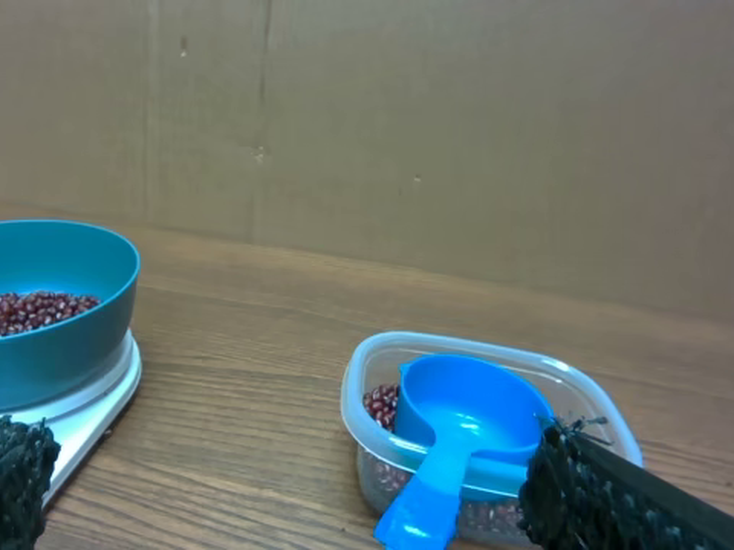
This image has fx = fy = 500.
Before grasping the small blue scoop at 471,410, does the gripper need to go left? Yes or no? No.
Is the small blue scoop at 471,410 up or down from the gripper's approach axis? Down.
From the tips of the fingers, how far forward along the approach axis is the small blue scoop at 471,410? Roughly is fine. 7 in.
